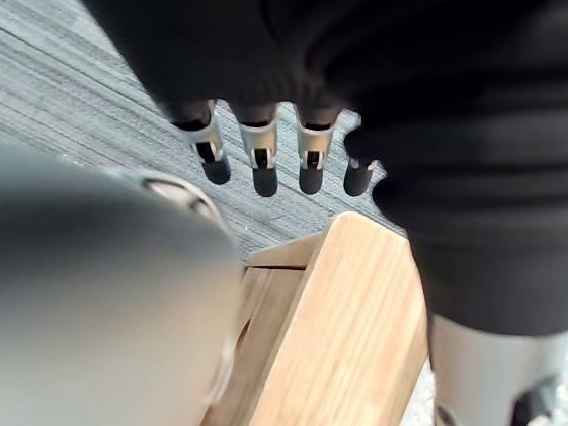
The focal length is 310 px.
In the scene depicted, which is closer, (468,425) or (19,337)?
(468,425)

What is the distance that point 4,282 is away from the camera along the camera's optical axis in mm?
93

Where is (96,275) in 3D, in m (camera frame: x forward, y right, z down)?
(0.120, -0.072, 0.024)

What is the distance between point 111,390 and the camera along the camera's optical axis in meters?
0.123

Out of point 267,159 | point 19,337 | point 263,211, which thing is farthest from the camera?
point 263,211

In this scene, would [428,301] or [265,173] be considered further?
[265,173]

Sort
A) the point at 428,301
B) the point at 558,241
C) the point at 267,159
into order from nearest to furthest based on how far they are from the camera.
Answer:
the point at 558,241
the point at 428,301
the point at 267,159

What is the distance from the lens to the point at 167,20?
0.218ft

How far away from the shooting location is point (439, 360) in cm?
7.1

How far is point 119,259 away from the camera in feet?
0.431

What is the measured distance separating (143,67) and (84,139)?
0.590 metres

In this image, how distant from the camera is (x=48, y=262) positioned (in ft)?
0.343

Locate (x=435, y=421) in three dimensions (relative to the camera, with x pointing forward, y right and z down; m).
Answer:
(0.079, 0.041, 0.057)

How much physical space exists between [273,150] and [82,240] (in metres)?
0.106

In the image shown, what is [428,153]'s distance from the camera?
0.177 feet

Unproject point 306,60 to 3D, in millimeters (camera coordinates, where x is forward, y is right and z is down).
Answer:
(69, 5, -33)

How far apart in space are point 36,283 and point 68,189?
0.037 m

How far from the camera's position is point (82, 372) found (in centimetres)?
11.0

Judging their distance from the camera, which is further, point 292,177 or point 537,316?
point 292,177

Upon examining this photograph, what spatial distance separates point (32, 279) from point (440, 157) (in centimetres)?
12.0

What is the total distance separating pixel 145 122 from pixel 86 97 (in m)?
0.105

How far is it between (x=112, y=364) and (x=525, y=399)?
138mm

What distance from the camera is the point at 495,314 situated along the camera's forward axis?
0.189 ft
